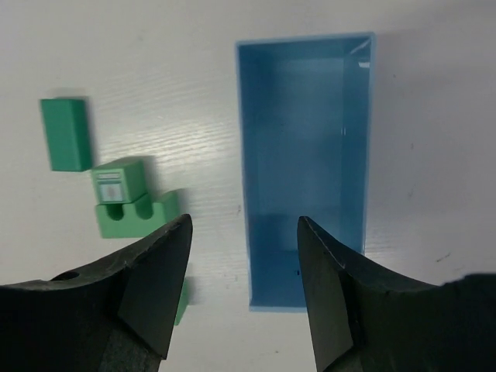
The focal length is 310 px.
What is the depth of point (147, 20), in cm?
23.6
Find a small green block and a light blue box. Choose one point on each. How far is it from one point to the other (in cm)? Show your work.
Small green block: pixel (119, 182), depth ≈ 23.9 cm
Light blue box: pixel (305, 88), depth ≈ 23.7 cm
Offset in the image plane ≈ 16.4 cm
Depth offset = 23.9 - 23.7 = 0.2 cm
Total distance = sqrt(offset in the image plane^2 + depth offset^2) = sqrt(16.4^2 + 0.2^2) = 16.4 cm
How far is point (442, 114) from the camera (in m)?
0.232
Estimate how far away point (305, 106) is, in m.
0.240
